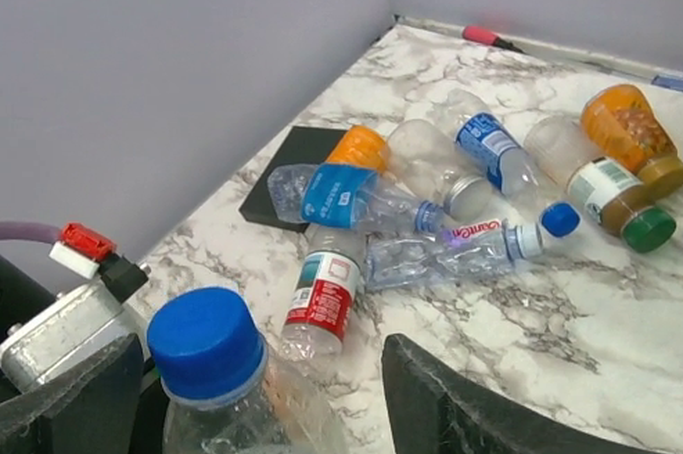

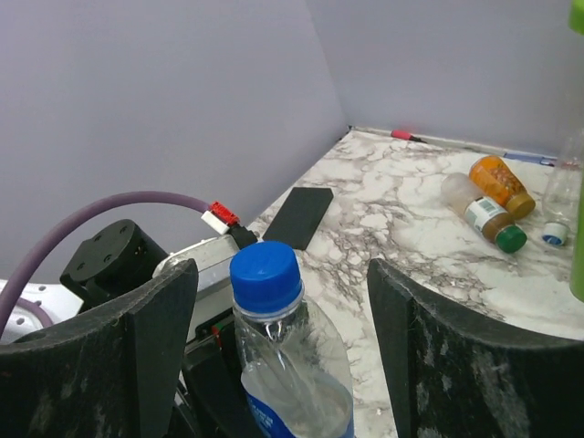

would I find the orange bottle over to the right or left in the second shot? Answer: right
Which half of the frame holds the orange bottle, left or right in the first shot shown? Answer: right
